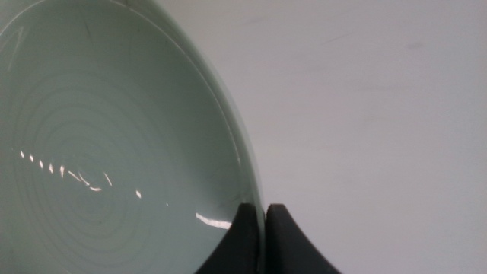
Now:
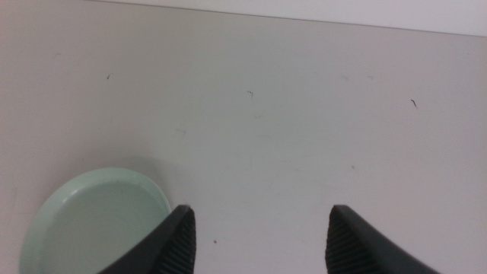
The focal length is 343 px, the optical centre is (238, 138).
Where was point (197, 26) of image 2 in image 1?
out of view
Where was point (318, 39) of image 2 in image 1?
out of view
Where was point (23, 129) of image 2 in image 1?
out of view
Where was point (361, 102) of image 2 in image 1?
out of view
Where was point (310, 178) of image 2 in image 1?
[335, 71]
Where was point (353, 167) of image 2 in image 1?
[410, 35]
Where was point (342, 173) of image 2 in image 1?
[390, 51]
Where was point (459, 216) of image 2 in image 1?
out of view
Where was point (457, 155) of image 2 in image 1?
out of view
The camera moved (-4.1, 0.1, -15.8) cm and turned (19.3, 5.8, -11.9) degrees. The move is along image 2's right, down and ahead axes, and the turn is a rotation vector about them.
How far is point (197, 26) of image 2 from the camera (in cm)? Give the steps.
In image 1: out of view, so can't triangulate
Depth by eye: about 54.3 cm
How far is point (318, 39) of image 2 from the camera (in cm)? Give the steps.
In image 1: out of view, so can't triangulate
Depth by eye: about 49.1 cm
